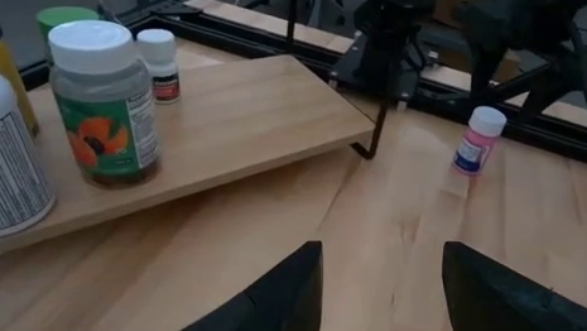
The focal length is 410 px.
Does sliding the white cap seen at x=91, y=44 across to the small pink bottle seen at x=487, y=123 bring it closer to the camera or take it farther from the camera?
Farther.
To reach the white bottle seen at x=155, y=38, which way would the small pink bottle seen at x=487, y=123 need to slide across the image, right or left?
Left.
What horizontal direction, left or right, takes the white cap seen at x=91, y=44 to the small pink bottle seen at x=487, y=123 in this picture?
Right.
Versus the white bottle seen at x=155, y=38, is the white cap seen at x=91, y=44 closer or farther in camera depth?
Closer.
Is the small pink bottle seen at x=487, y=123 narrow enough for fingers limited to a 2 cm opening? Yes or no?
No.
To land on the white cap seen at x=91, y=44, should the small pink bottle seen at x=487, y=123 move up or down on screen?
Up.
